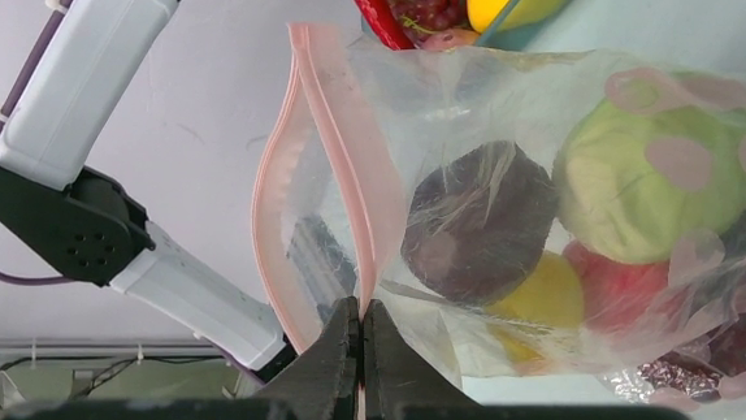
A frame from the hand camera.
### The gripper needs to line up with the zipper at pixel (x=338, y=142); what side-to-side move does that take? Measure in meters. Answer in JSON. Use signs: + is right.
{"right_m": -0.007}

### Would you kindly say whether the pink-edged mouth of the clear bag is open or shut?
It's open

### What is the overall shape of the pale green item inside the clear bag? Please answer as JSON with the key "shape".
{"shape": "round"}

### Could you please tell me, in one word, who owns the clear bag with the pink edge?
Unknown

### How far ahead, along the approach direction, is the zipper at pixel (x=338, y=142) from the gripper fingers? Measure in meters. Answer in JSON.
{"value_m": 0.034}

